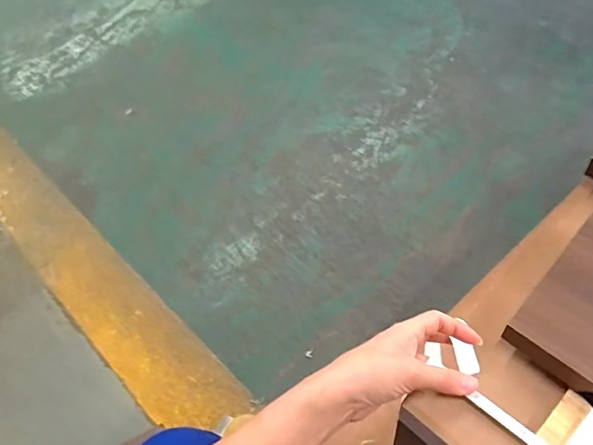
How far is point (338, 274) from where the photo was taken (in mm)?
1065

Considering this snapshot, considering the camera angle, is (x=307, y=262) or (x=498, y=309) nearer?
(x=498, y=309)

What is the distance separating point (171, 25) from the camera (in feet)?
6.041

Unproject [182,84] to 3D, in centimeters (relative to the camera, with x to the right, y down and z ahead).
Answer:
(-34.9, -42.2, 147.2)

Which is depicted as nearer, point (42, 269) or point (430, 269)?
point (430, 269)

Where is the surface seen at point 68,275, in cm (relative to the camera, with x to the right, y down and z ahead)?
(-51.8, 12.1, 112.0)

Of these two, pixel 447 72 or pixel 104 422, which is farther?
pixel 447 72

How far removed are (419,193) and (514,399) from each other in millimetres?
609

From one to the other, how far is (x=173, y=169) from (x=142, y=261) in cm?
27.7

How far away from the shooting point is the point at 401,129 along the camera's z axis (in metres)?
1.313

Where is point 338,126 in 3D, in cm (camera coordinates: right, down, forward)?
(11.8, -27.1, 132.0)

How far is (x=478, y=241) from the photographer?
3.392 feet

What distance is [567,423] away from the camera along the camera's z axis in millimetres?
630

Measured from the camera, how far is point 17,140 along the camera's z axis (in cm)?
136.7

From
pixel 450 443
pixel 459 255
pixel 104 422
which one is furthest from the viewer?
pixel 459 255

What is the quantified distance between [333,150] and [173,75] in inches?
24.10

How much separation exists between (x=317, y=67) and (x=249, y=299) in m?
0.797

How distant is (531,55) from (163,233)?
1.241 metres

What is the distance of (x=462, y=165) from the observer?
1.210 metres

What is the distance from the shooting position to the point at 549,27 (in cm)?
156.5

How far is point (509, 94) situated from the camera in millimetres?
1358

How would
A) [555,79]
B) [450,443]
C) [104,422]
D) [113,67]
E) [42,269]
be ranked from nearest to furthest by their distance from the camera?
[450,443], [104,422], [42,269], [555,79], [113,67]

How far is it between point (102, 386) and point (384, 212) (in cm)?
71.7
